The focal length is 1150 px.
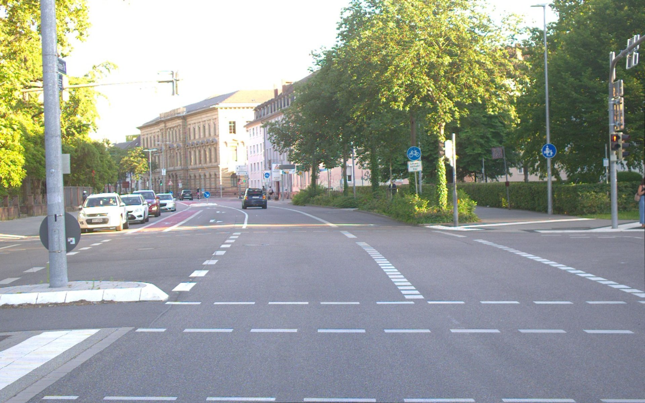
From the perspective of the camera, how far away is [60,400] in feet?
26.5

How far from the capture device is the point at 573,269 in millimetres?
20750

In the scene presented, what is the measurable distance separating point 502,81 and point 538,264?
29115 millimetres

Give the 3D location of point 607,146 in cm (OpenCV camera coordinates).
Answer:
(1377, -240, 5512)

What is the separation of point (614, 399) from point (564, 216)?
37261mm

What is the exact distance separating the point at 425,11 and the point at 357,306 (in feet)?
91.4

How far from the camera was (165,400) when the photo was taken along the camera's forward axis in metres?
8.27

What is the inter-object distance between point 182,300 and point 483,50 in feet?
90.8

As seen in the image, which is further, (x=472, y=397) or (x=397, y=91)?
(x=397, y=91)

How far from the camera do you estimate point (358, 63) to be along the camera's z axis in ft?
144

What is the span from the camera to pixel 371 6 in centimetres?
5070

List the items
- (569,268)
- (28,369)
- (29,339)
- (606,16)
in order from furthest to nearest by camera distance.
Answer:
(606,16), (569,268), (29,339), (28,369)

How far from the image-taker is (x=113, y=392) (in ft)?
27.9

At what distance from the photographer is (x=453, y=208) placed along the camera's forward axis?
4397cm

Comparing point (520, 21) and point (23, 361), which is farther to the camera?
point (520, 21)

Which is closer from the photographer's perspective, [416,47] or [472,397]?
[472,397]

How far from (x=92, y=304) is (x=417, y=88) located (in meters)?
29.5

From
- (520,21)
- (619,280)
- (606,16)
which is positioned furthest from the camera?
(606,16)

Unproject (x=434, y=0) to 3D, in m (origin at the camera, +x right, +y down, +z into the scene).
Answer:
(4.45, -7.64, 45.02)

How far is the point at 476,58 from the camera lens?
136ft

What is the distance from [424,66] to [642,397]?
3352 centimetres

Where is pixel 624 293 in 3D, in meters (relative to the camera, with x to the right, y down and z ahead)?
(4.40, 1.37, 16.64)

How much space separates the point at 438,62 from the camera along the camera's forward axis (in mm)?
42692
